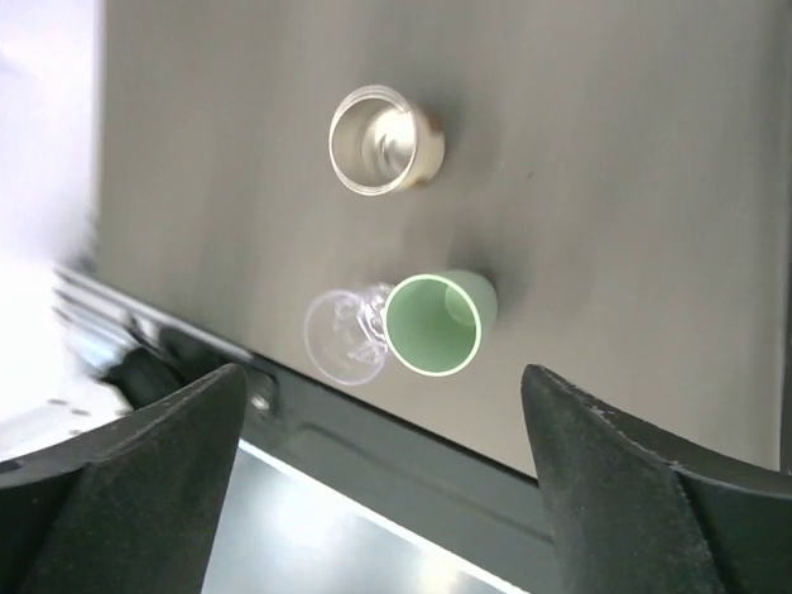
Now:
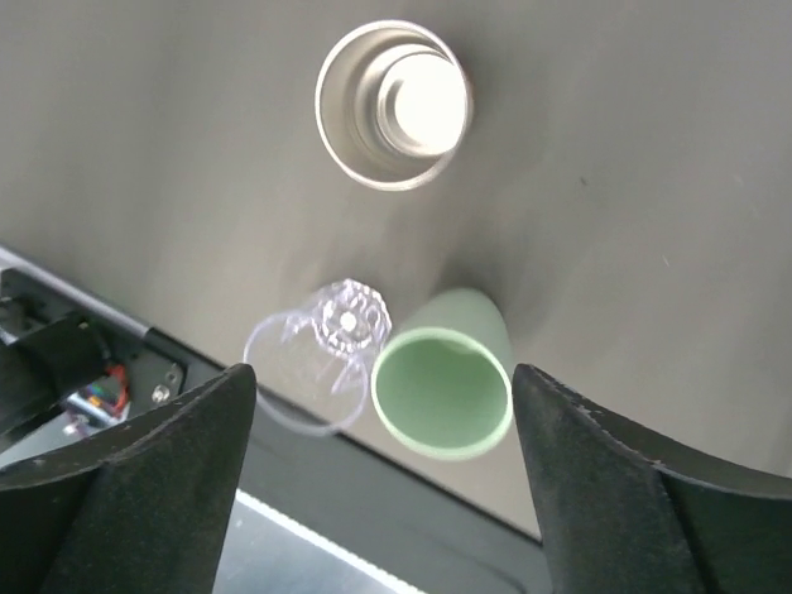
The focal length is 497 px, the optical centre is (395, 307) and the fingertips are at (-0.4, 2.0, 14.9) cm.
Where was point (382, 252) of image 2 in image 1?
[403, 257]
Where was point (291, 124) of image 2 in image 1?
[326, 177]
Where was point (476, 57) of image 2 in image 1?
[441, 102]
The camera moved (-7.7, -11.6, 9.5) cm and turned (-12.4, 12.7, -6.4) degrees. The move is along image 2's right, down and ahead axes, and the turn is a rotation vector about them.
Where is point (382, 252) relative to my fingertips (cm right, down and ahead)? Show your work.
In image 1: (403, 257)
Lens distortion: small
Without the rotation = (403, 257) rotated by (12.4, -12.7, 6.4) degrees = (301, 137)
Shift in y = 137 - 252 = -115 px
Pixels from centre = 137 - 307 = -170 px
Depth = (focal length * move down - pixels from centre * move ahead) / shift = (497 * (-11.6) - (-170) * 9.5) / (-115) = (-5765.2 - (-1615)) / (-115) = -4150.2 / (-115) = 36.1 cm
Right of the camera = (x - centre x) * depth / focal length = (382 - 395) * 36.1 / 497 = -0.9 cm
Down from the camera = (y - centre y) * depth / focal length = (252 - 307) * 36.1 / 497 = -4.0 cm
From the fingertips = (right, down, depth) - fingertips = (-0.9, -4.0, 36.1) - (-0.4, 2.0, 14.9) = (-0.5, -6.0, 21.2) cm
Between the fingers? no
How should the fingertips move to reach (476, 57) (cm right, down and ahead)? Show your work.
In image 1: (441, 102)
Lens distortion: small
Without the rotation = (441, 102) rotated by (12.4, -12.7, 6.4) degrees = (361, -37)
Shift in x = 361 - 476 = -115 px
Pixels from centre = 361 - 395 = -34 px
Depth = (focal length * move right - pixels from centre * move ahead) / shift = (497 * (-7.7) - (-34) * 9.5) / (-115) = (-3826.9 - (-323)) / (-115) = -3503.9 / (-115) = 30.5 cm
Right of the camera ~ 5.1 cm
Down from the camera ~ -15.5 cm
From the fingertips = (right, down, depth) - fingertips = (5.1, -15.5, 30.5) - (-0.4, 2.0, 14.9) = (5.5, -17.5, 15.6) cm
Between the fingers? no
